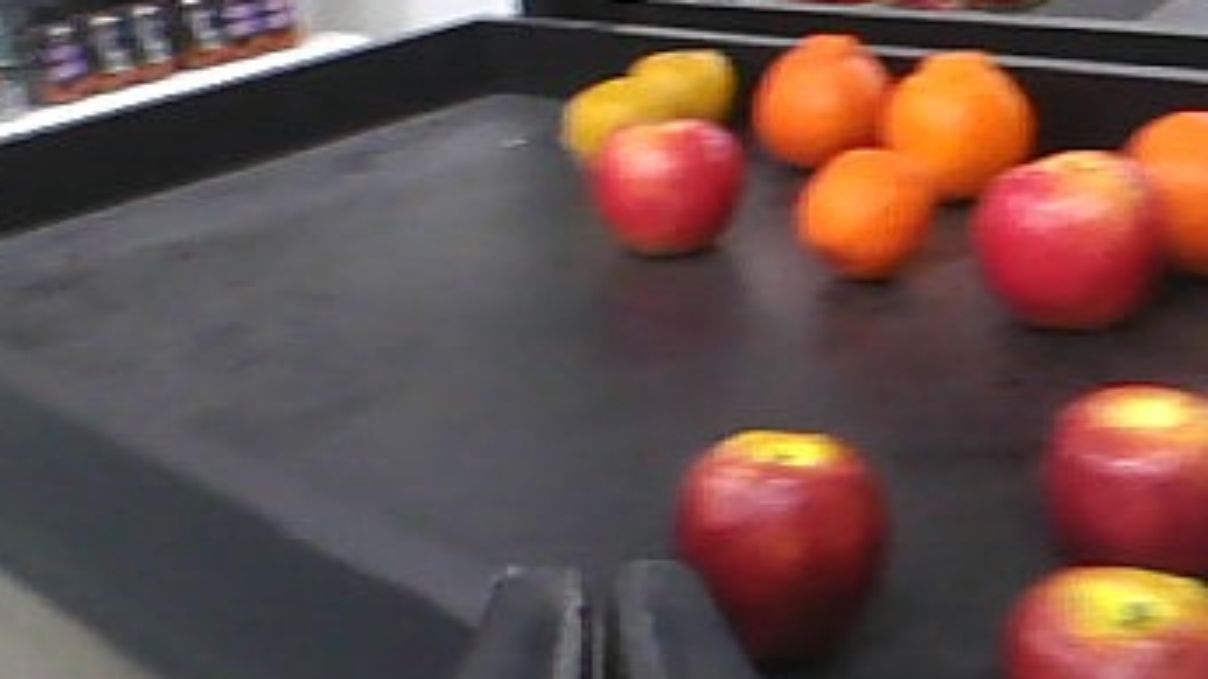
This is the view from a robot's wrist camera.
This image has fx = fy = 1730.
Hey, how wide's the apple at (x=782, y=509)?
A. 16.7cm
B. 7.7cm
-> B
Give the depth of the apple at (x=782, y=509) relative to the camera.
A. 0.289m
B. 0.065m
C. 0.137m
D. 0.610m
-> D
